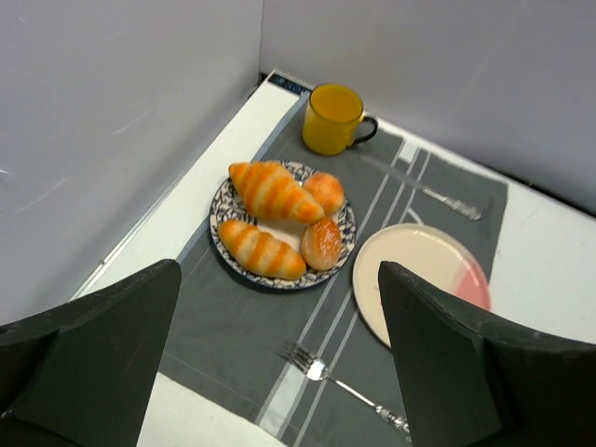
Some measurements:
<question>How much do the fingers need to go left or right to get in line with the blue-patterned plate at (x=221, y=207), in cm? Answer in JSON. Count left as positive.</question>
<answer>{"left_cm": 9.9}</answer>
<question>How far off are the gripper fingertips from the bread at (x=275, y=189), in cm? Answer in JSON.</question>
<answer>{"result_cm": 35.4}</answer>
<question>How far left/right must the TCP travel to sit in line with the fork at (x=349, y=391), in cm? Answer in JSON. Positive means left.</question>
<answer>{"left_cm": -7.8}</answer>
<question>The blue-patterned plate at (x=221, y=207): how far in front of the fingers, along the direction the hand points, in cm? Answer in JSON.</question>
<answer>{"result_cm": 28.0}</answer>
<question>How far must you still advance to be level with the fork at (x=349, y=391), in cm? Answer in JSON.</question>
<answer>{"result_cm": 4.7}</answer>
